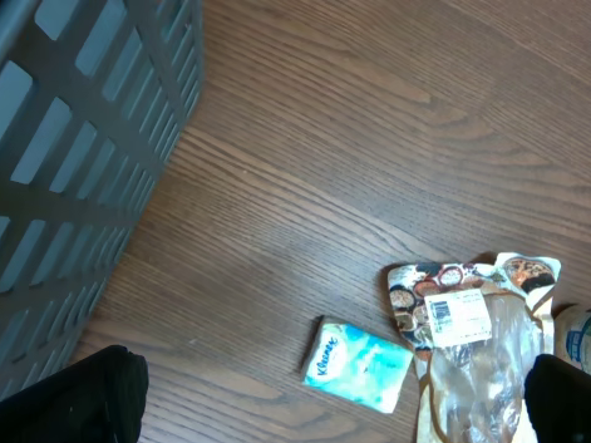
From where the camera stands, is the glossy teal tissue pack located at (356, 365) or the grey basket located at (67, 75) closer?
the grey basket
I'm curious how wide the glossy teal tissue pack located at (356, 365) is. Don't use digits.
fifty-two millimetres
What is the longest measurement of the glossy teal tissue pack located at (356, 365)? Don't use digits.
seventy-five millimetres
